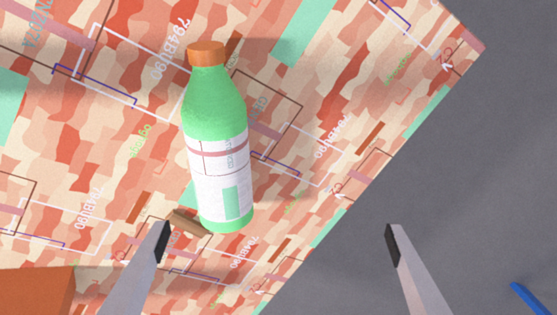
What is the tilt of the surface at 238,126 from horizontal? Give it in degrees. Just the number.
41
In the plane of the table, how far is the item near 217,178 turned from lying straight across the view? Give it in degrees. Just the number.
89
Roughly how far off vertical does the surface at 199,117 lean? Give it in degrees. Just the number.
53
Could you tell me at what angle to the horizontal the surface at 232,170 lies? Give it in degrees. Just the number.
17
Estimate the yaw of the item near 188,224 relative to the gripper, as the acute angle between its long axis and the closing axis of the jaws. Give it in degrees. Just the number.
44
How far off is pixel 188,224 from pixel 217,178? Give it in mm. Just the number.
113
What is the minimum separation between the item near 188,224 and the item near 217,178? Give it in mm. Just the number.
27
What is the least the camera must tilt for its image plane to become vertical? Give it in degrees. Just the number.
55
